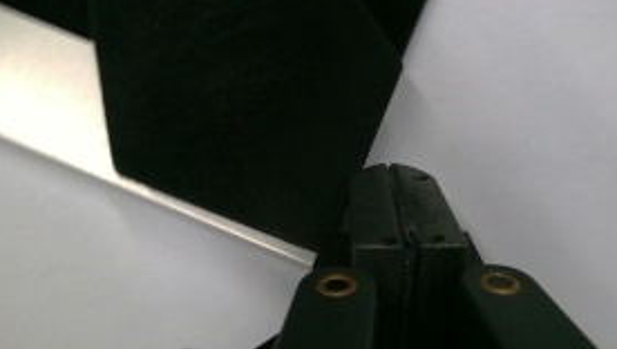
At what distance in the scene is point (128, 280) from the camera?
4.45 inches

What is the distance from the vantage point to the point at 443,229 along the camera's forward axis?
0.076 meters

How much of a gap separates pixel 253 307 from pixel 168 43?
0.060m

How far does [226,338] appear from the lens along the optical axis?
0.109 metres

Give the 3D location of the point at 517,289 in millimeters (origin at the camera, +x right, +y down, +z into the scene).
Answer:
(29, 16, 65)

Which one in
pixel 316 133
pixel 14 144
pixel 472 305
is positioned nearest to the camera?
pixel 472 305

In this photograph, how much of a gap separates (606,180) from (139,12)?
0.389ft

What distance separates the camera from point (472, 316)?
63mm

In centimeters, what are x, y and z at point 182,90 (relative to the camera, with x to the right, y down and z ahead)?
(-2.6, -1.7, 10.1)

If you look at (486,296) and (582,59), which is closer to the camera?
(486,296)

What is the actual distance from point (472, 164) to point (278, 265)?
0.055 meters

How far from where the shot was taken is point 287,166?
98 mm

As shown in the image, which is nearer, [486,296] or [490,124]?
[486,296]

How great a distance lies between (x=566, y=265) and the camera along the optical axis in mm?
113

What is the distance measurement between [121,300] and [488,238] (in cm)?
8.6

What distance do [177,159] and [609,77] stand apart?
11.4 cm

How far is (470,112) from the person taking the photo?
0.404ft

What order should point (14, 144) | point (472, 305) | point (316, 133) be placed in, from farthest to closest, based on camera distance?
1. point (14, 144)
2. point (316, 133)
3. point (472, 305)

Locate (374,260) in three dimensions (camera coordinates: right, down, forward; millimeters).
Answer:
(10, 13, 73)

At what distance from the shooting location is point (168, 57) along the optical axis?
10.3 cm

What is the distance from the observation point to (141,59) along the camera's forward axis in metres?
0.103

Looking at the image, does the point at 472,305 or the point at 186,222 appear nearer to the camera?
the point at 472,305

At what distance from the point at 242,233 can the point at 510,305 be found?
0.059m
